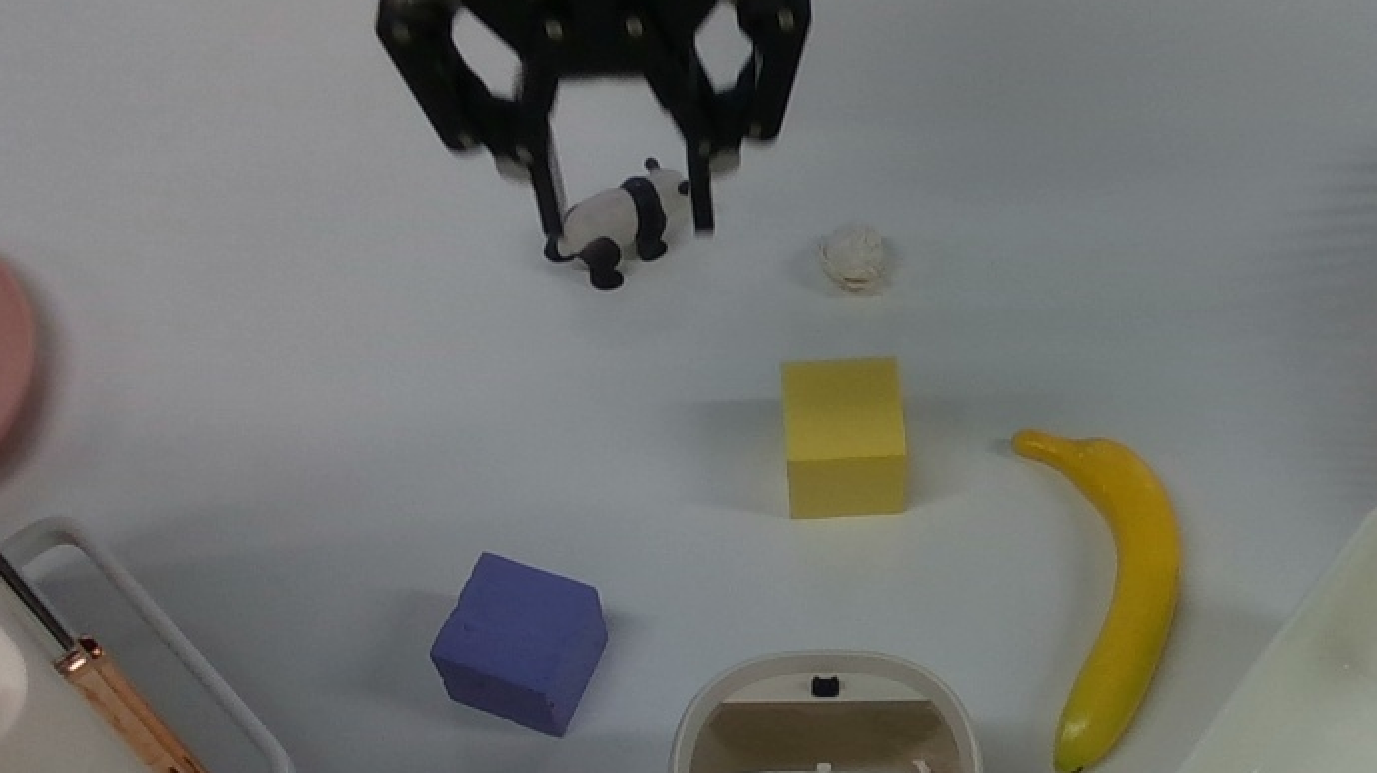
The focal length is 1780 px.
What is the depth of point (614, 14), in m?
0.570
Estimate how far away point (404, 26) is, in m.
0.566
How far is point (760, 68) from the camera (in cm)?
59.1
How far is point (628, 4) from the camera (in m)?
0.564
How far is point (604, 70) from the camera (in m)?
0.589
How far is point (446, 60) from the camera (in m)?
0.585
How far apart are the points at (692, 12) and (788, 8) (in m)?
0.031
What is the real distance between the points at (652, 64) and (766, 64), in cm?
3.8
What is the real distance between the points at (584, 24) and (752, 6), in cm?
5.4
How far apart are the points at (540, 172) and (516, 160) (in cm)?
0.9
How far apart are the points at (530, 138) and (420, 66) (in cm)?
4.4
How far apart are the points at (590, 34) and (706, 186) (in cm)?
7.4
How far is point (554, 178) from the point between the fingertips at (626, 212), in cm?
2.9
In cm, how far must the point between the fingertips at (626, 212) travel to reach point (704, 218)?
3.2
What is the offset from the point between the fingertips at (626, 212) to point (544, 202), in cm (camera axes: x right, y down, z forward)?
-2.6, 0.1, -2.1
